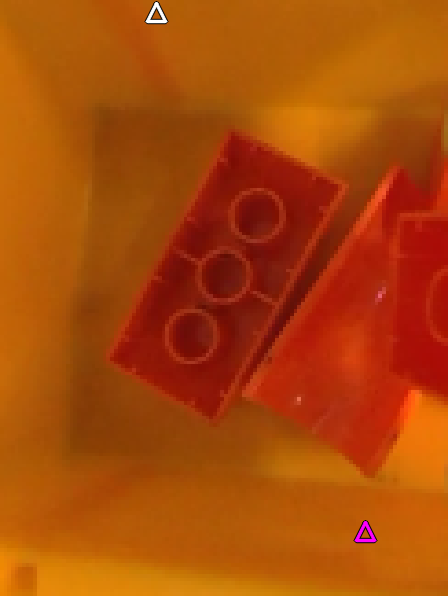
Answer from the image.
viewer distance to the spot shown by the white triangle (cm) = 13
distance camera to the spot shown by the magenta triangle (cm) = 13
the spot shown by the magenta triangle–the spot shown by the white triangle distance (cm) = 11
